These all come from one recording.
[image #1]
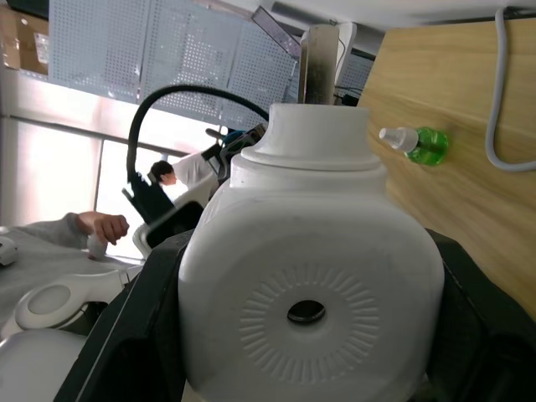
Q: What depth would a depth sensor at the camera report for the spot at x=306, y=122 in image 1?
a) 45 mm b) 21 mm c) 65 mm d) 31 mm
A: c
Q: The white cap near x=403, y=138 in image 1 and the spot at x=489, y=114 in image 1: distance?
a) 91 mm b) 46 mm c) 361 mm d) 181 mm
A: a
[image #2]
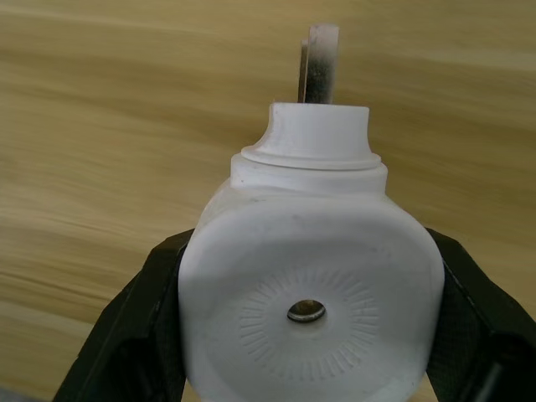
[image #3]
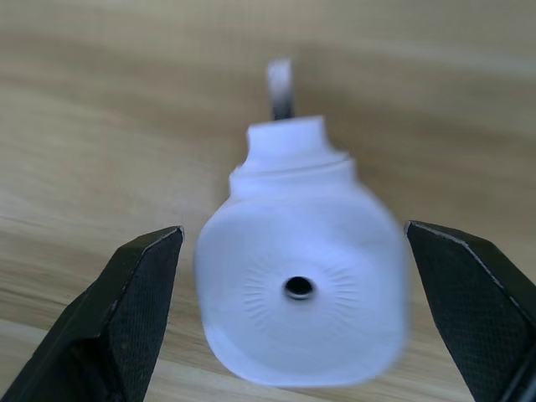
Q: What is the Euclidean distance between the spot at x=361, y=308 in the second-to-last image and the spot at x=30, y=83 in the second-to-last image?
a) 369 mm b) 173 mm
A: b
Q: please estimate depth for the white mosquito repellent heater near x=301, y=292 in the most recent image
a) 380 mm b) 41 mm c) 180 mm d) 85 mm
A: d
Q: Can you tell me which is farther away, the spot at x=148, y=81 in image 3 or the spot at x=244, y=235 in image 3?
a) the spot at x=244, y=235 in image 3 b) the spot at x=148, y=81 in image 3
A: b
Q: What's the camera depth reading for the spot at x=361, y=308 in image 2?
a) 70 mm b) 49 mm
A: a
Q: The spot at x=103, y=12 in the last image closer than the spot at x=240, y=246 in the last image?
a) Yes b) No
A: b
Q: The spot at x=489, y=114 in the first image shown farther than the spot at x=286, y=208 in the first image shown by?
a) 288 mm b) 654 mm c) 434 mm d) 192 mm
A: a
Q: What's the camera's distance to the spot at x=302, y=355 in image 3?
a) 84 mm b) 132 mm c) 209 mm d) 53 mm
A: a
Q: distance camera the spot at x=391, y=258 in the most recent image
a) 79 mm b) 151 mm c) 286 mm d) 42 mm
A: a
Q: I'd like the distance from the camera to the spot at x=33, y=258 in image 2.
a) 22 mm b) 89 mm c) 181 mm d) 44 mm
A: c
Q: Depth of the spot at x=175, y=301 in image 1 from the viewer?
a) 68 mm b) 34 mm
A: a
